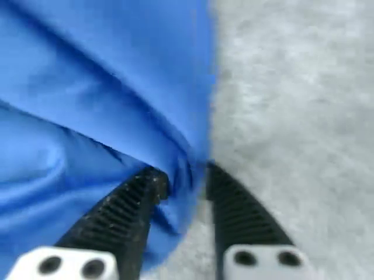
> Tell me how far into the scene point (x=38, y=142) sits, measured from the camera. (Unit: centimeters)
I'd say 14.1 cm.
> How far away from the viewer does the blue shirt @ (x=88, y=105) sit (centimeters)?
It's 12.7 cm away.
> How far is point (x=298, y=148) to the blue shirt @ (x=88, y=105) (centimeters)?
About 11.1 cm, straight-line.
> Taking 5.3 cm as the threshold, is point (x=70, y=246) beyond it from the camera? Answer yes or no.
yes
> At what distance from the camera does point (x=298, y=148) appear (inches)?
5.7 in or so.
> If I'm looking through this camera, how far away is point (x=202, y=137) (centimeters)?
It's roughly 13.5 cm from the lens.
